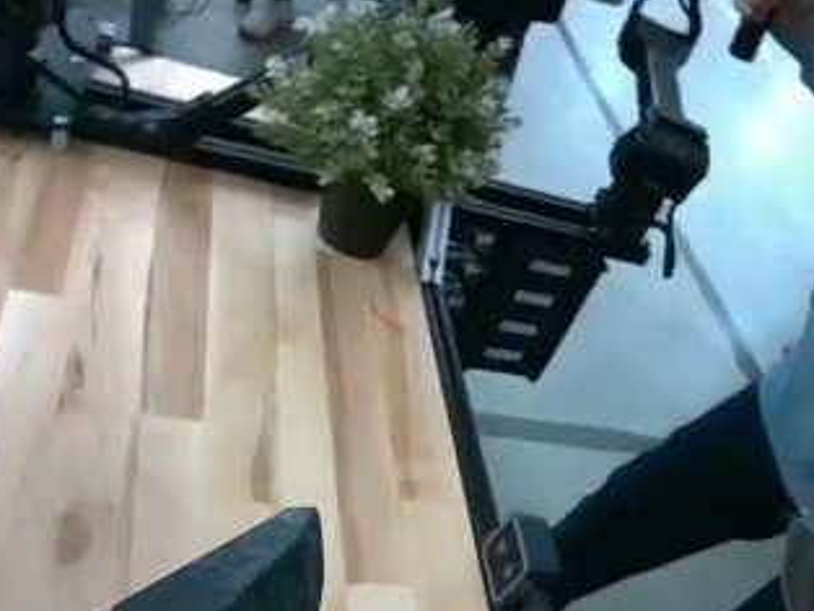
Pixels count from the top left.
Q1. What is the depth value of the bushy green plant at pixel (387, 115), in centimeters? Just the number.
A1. 61.1

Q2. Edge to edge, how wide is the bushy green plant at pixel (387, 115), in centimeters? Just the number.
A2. 18.8

